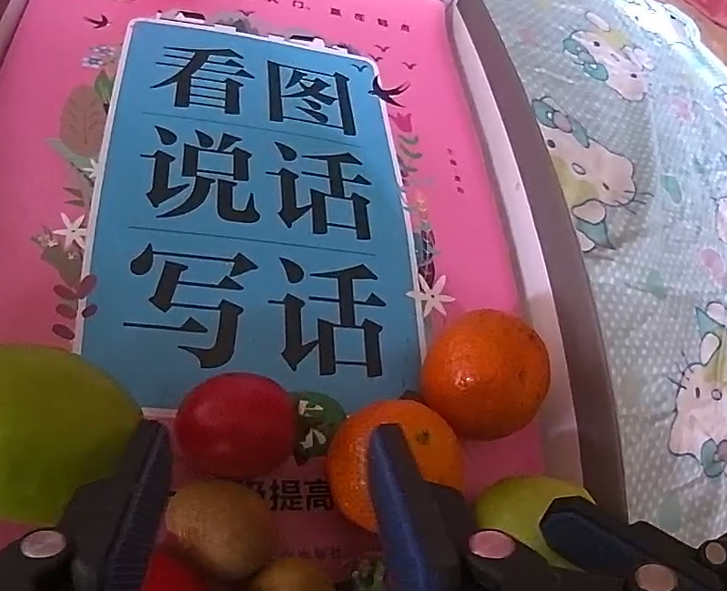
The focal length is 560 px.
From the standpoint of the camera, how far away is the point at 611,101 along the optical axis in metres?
0.362

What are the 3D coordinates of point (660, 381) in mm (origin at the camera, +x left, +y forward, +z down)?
(-153, 257, 43)

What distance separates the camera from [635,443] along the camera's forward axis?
23.2cm

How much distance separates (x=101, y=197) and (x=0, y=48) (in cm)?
8.1

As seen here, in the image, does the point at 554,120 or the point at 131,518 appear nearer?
the point at 131,518

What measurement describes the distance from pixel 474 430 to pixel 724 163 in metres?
0.416

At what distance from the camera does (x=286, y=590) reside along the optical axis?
122 mm

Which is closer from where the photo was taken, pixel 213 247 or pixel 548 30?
pixel 213 247

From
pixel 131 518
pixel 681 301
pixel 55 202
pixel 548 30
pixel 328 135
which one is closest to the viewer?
pixel 131 518

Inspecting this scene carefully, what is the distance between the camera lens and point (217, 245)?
17.5cm

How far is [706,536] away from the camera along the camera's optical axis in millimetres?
228

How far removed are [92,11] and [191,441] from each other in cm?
18.4

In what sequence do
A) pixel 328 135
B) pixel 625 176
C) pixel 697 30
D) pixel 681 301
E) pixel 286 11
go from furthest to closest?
pixel 697 30
pixel 625 176
pixel 681 301
pixel 286 11
pixel 328 135

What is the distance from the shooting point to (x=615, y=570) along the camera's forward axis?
0.385ft

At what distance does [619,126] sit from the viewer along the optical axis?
1.144 feet

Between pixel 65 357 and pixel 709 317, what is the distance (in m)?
0.343

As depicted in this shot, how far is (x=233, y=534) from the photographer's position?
4.81 inches

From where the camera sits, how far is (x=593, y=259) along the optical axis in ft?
0.872

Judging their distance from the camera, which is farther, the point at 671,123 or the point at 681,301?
the point at 671,123

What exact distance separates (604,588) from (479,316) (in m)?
0.104

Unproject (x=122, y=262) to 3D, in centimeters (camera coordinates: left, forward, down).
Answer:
(7.3, 15.9, -1.0)

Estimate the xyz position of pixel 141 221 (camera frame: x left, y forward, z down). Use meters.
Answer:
(0.070, 0.167, -0.024)

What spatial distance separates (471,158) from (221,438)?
0.172 metres
